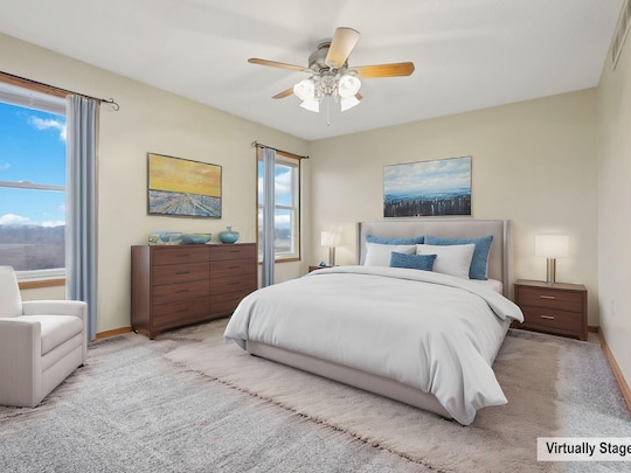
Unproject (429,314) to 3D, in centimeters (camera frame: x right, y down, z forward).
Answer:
(71, 49, 223)

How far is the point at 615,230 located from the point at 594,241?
1.24 metres

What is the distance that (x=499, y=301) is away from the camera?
3.03 meters

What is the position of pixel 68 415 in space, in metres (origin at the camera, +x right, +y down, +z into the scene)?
(-1.45, 1.05, 1.98)

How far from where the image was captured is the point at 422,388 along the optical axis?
2019mm

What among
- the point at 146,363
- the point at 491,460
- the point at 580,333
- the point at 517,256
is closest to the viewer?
the point at 491,460

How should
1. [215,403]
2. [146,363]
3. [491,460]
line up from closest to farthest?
[491,460] < [215,403] < [146,363]

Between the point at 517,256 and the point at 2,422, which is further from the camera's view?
the point at 517,256

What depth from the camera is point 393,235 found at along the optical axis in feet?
16.4

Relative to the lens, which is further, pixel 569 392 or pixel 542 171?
pixel 542 171

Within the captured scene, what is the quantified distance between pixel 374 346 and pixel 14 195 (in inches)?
131

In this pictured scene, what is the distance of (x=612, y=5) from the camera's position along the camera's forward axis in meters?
2.50

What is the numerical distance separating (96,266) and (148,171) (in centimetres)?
118

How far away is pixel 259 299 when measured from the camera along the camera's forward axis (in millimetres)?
2911

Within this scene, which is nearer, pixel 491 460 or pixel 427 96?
pixel 491 460

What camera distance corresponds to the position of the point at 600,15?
262 centimetres

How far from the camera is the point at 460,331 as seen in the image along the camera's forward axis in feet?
6.88

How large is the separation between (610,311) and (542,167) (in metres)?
1.80

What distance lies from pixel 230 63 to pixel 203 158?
146 cm

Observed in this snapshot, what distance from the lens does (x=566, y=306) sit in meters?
3.71

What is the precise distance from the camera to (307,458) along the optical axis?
169 centimetres

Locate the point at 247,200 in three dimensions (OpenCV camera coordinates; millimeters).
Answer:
(-1002, -528, 5025)

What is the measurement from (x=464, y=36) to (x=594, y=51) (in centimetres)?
124
